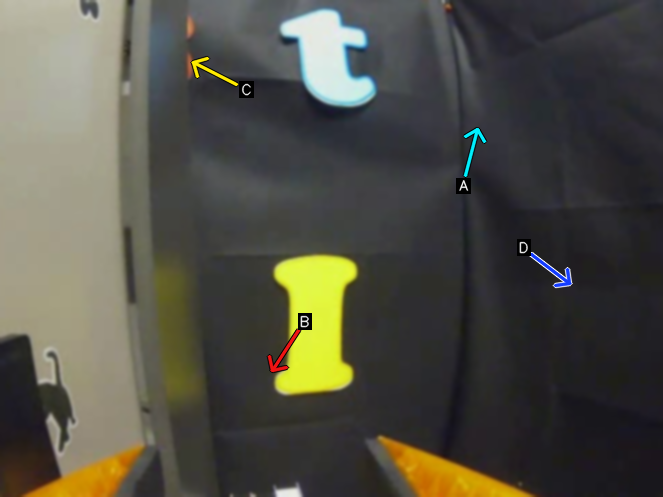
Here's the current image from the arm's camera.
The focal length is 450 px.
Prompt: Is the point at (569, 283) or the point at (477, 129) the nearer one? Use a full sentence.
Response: Comparing the point at (569, 283) with the point at (477, 129), the nearer to the camera is the point at (569, 283).

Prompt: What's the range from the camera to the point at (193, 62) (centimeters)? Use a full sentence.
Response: The camera sees the point at (193, 62) at a depth of 75.3 cm.

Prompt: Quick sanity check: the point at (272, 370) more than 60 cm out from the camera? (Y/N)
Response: Y.

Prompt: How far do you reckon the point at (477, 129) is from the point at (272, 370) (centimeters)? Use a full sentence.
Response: Between the point at (477, 129) and the point at (272, 370), the distance is 70.6 cm.

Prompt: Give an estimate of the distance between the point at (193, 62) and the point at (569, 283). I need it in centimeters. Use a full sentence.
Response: From the point at (193, 62) to the point at (569, 283) it is 83.3 cm.

